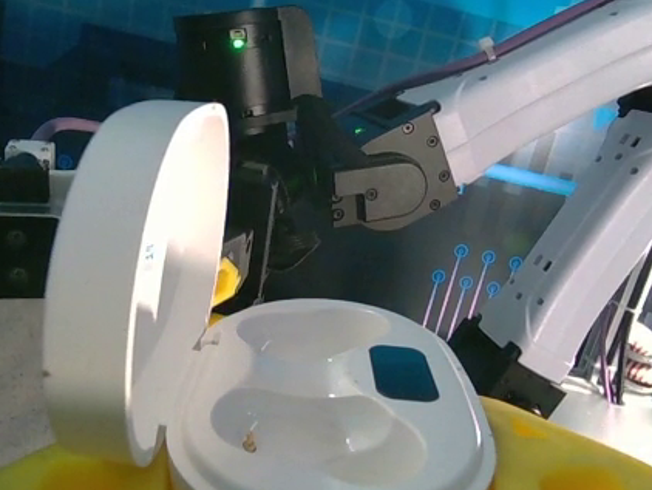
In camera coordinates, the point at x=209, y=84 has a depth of 0.292 m.
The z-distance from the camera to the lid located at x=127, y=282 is 0.057 m.
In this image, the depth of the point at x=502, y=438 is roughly 0.076 m.
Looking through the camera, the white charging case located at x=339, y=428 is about 0.073 m away.
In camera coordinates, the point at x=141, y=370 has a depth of 0.070 m.
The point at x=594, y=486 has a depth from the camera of 0.070 m.
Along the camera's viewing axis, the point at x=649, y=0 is 0.352 m out.
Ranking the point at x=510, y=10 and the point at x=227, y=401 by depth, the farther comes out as the point at x=510, y=10.
